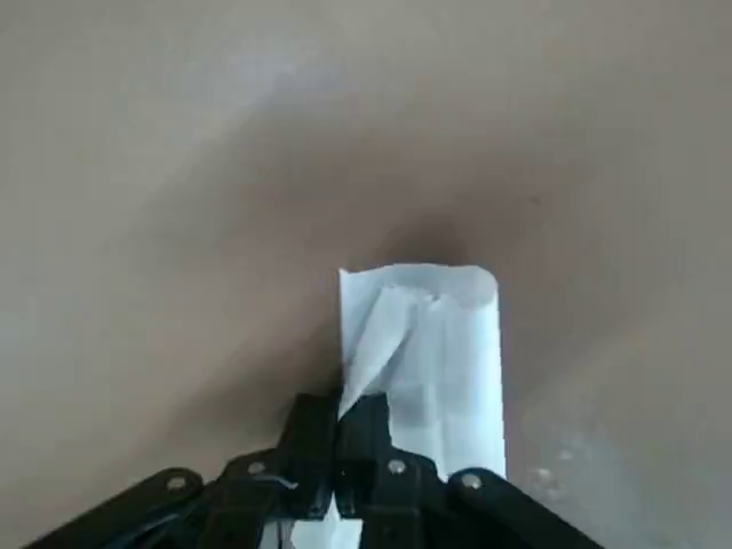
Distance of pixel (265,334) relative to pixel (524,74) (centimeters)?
approx. 12.3cm
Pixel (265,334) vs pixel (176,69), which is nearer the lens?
pixel (176,69)
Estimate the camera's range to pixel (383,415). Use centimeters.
approx. 13.2cm
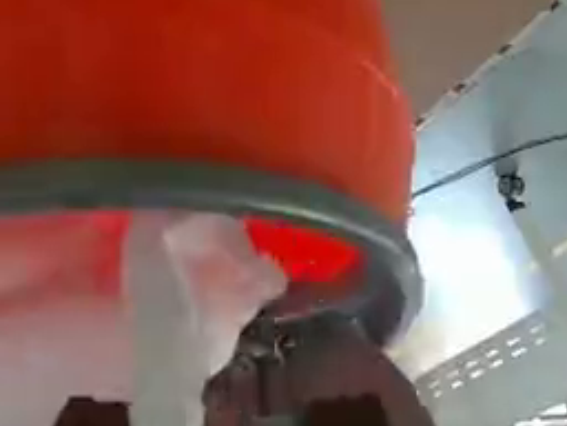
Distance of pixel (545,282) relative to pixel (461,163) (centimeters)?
approx. 46.9cm
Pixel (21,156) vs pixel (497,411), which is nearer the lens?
pixel (21,156)
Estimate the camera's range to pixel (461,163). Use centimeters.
approx. 218.0cm
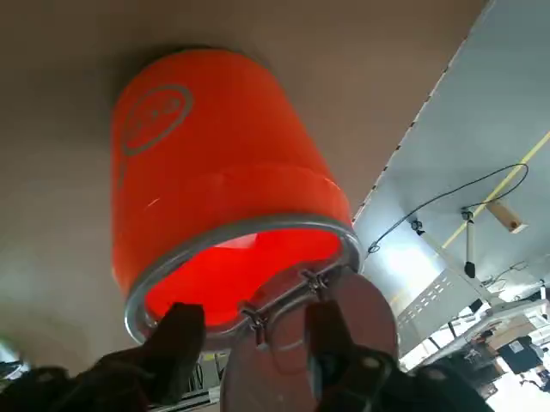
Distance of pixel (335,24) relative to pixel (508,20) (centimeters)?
approx. 143.1cm
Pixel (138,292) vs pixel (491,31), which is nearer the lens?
pixel (138,292)
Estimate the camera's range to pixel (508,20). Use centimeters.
approx. 130.6cm
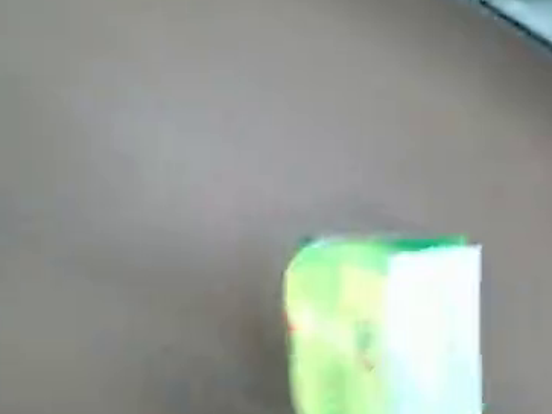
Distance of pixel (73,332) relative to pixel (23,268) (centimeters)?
approx. 5.3cm
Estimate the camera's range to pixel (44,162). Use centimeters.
approx. 40.5cm
